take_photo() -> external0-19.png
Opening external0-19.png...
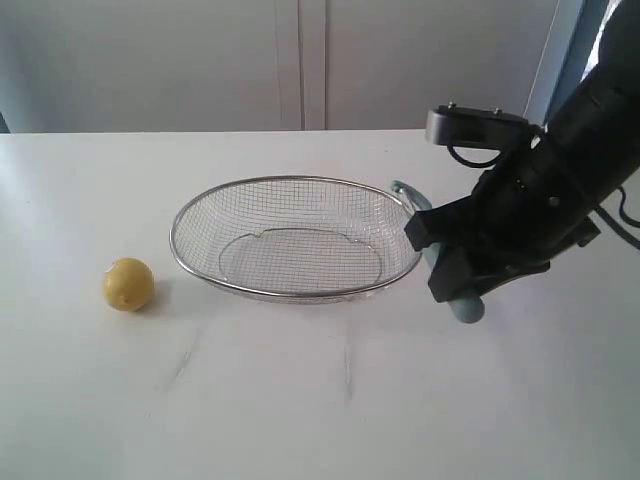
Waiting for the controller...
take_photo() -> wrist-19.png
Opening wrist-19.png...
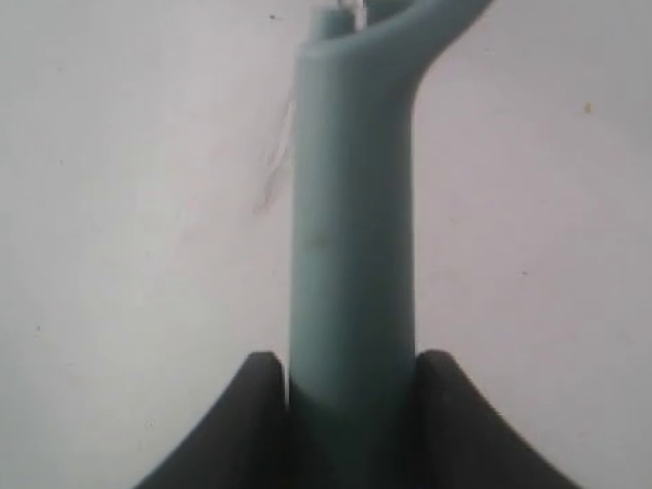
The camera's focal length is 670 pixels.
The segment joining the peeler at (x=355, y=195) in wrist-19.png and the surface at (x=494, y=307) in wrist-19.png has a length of 16 cm.
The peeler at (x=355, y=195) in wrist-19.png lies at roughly 11 cm from the camera.
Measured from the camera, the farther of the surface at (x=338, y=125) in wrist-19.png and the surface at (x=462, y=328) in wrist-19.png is the surface at (x=462, y=328) in wrist-19.png.
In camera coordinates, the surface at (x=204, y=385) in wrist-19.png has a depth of 29 cm.
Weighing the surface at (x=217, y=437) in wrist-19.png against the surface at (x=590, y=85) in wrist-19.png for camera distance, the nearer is the surface at (x=217, y=437) in wrist-19.png.
